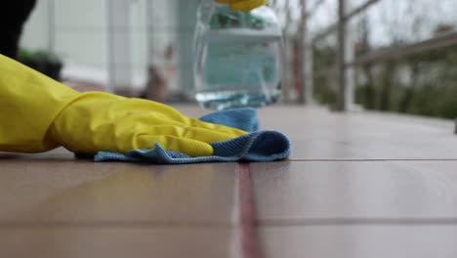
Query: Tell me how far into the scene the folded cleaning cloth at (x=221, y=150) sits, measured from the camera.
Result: About 93.3 centimetres from the camera.
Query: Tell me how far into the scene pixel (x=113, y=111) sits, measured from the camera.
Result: About 98.2 centimetres from the camera.
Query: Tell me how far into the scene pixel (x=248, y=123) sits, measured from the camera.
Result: About 107.8 centimetres from the camera.
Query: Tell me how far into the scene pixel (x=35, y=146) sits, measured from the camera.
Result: About 97.5 centimetres from the camera.
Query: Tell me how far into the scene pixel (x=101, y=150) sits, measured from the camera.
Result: About 96.1 centimetres from the camera.
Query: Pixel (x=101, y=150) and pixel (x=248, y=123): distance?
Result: Estimated: 20.2 centimetres.
